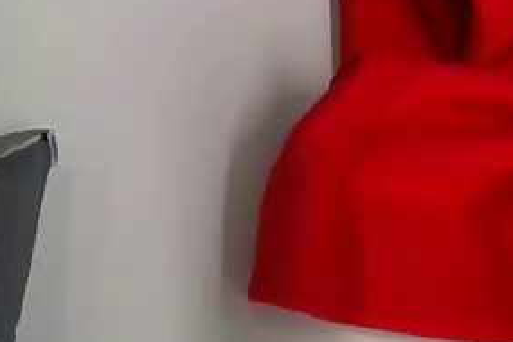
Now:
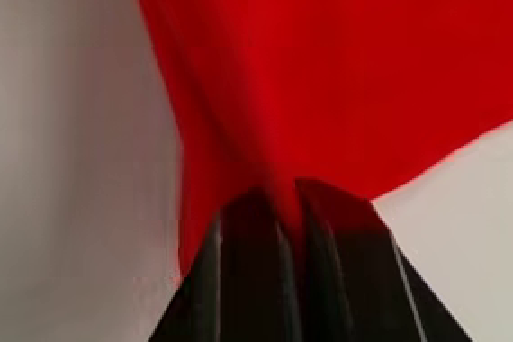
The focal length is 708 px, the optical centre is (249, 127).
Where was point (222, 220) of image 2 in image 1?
on the gripper
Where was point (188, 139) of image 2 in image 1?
moved
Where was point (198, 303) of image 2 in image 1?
on the gripper
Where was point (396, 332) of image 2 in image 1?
on the gripper
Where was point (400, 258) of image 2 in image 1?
on the gripper
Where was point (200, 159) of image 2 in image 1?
moved
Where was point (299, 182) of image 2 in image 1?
on the gripper
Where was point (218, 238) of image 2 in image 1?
on the gripper
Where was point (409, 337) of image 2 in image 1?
on the gripper
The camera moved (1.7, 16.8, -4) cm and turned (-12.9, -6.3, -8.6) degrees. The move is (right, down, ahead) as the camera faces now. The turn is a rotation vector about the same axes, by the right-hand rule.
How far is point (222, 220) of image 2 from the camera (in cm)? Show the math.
Same point in image 1: it moves with the camera, so can't triangulate
Estimated depth ≈ 7.7 cm
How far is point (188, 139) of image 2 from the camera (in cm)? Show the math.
Same point in image 1: it moved, so can't triangulate
Estimated depth ≈ 10.3 cm
